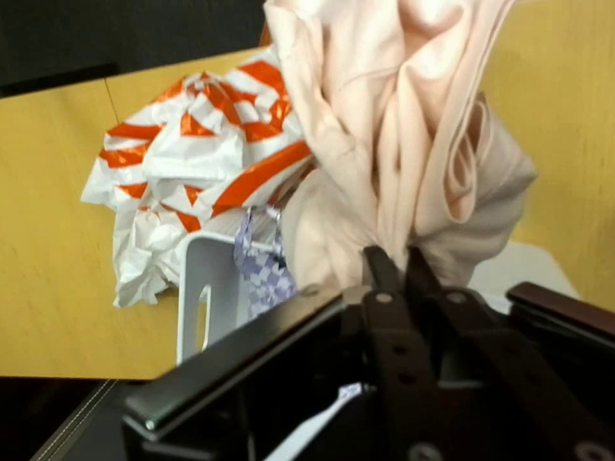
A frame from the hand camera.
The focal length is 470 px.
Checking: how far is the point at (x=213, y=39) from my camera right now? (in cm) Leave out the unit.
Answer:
125.5
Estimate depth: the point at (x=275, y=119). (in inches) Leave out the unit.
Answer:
18.6
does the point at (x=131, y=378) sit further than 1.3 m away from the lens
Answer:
Nope.
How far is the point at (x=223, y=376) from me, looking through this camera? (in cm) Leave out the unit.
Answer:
9.3
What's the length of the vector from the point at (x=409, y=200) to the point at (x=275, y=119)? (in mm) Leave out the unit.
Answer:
342
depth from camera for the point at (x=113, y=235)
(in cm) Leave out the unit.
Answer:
65.8
